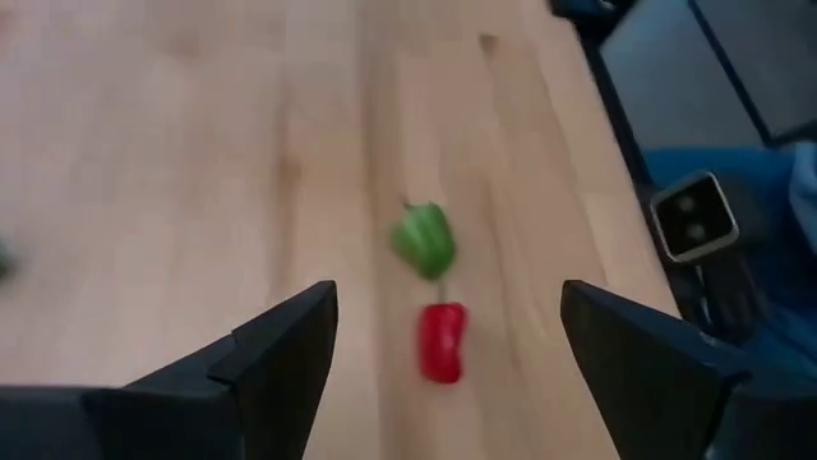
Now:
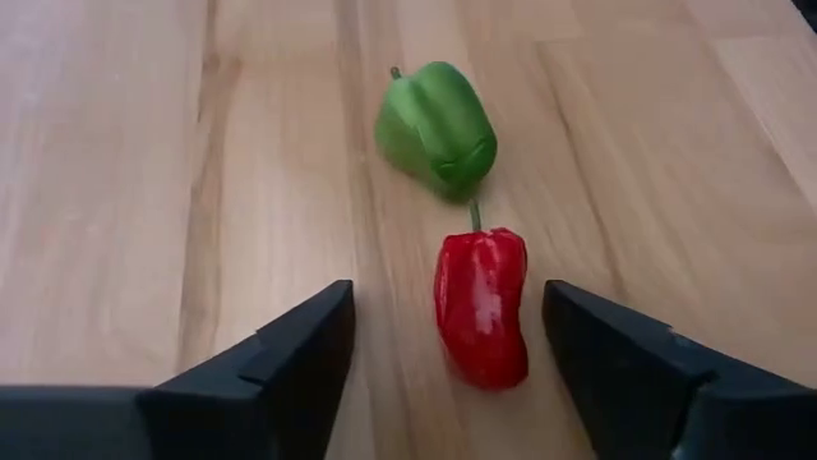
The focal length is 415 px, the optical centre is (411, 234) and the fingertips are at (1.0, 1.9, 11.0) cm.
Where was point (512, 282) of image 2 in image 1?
[458, 331]
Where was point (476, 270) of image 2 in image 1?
[439, 322]
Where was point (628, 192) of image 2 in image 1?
[522, 285]
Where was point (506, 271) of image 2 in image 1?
[456, 325]
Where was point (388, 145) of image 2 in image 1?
[396, 244]
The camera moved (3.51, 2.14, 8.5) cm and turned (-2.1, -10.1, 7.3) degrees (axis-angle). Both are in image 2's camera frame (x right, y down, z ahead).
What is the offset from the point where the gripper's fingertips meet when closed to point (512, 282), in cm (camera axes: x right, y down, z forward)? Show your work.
Match in image 1: (458, 331)
Lens distortion: small
With the camera's turn undone = (458, 331) rotated by (2.1, 10.1, -7.3) degrees = (545, 307)
Disparity in x = 545 - 512 = 33 px
Pixels from centre = 545 - 411 = 134 px
Depth = (focal length * move right - pixels from centre * move ahead) / disparity = (415 * 3.51 - 134 * 8.5) / 33 = (1456.65 - 1139) / 33 = 317.65 / 33 = 9.6 cm
Right of the camera = (x - centre x) * depth / focal length = (512 - 411) * 9.6 / 415 = 2.3 cm
Down from the camera = (y - centre y) * depth / focal length = (282 - 234) * 9.6 / 415 = 1.1 cm
From the fingertips = (right, down, depth) - fingertips = (2.3, 1.1, 9.6) - (1.0, 1.9, 11.0) = (1.3, -0.8, -1.4) cm
If I closed now, would that point be between the fingertips? maybe
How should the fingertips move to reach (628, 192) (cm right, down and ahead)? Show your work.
Match in image 1: (522, 285)
Lens distortion: small
With the camera's turn undone = (522, 285) rotated by (2.1, 10.1, -7.3) degrees = (610, 252)
Disparity in y = 252 - 192 = 60 px
Pixels from centre = 252 - 234 = 18 px
Depth = (focal length * move down - pixels from centre * move ahead) / disparity = (415 * 2.14 - 18 * 8.5) / 60 = (888.1 - 153) / 60 = 735.1 / 60 = 12.3 cm
Right of the camera = (x - centre x) * depth / focal length = (628 - 411) * 12.3 / 415 = 6.4 cm
Down from the camera = (y - centre y) * depth / focal length = (192 - 234) * 12.3 / 415 = -1.2 cm
From the fingertips = (right, down, depth) - fingertips = (6.4, -1.2, 12.3) - (1.0, 1.9, 11.0) = (5.4, -3.1, 1.3) cm
If I closed now, would that point be between the fingertips? no
